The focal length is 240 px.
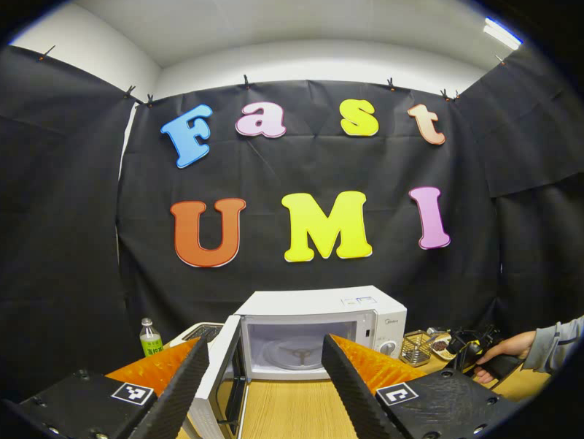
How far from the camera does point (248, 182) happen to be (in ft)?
3.033

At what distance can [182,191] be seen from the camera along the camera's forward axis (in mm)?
893

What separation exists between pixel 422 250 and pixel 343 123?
28.06 inches

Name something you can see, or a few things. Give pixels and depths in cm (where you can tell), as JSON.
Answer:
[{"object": "toaster", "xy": [202, 331]}, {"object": "white microwave", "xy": [318, 323]}, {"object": "green bottle", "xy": [150, 337], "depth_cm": 44.4}]

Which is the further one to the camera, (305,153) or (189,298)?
(305,153)

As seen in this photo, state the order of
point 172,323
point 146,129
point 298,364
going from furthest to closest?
point 146,129, point 172,323, point 298,364

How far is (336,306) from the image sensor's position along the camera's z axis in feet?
1.683

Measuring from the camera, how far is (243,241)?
2.840 ft

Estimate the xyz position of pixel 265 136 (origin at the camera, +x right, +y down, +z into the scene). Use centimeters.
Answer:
(-10.8, -41.4, 96.8)

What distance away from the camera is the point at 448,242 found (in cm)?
83.7

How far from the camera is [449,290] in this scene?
800 mm

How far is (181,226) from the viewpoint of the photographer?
84.7 cm

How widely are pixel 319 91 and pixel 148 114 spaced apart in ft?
2.906

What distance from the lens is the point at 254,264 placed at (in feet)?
2.780

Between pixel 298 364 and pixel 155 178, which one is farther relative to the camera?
pixel 155 178

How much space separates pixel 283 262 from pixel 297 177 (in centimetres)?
38.6

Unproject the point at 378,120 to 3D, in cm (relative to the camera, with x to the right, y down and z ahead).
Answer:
(42.4, -55.0, 99.0)

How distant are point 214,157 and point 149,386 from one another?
1000 millimetres
